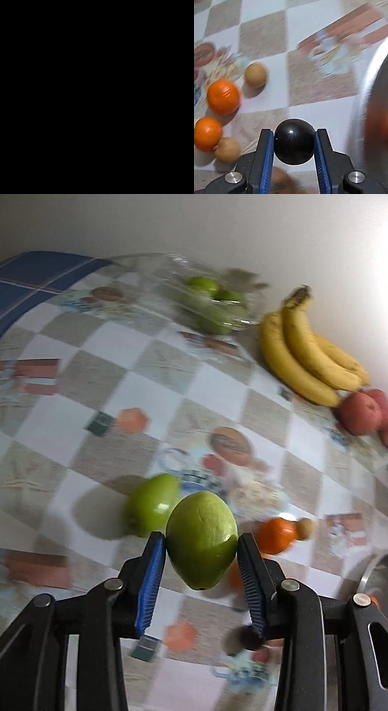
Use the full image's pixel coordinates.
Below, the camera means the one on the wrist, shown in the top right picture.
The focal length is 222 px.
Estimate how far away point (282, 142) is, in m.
0.119
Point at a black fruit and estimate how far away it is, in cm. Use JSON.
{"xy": [294, 141], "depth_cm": 11.8}
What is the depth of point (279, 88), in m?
0.222
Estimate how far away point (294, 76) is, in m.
0.221
